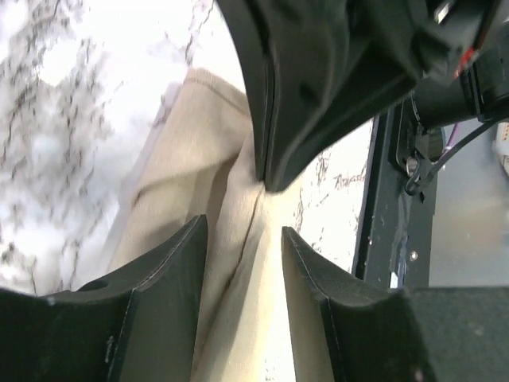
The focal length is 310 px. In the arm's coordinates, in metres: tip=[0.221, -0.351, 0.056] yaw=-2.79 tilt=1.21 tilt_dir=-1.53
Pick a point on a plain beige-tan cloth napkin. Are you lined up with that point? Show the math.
Plain beige-tan cloth napkin: pixel (199, 171)
Spot straight below the gripper: (243, 234)
Offset right in the picture ≈ -0.013 m
Offset up in the picture ≈ 0.034 m
Picture right, in the arm's axes = (cos(yaw), sin(yaw)) = (cos(-2.79), sin(-2.79)) = (-0.939, -0.344)
Picture up, in the arm's axes = (-sin(yaw), cos(yaw)) = (0.344, -0.939)
Move = offset right × picture right + offset up × picture up = -0.013 × (-0.939, -0.344) + 0.034 × (0.344, -0.939) = (0.024, -0.027) m
New position = tip + move = (0.221, -0.351) + (0.024, -0.027) = (0.245, -0.378) m
Length of the move = √(0.024² + (-0.027)²) = 0.036 m
Lined up (within 0.02 m)? 0.036 ≥ 0.02, so no
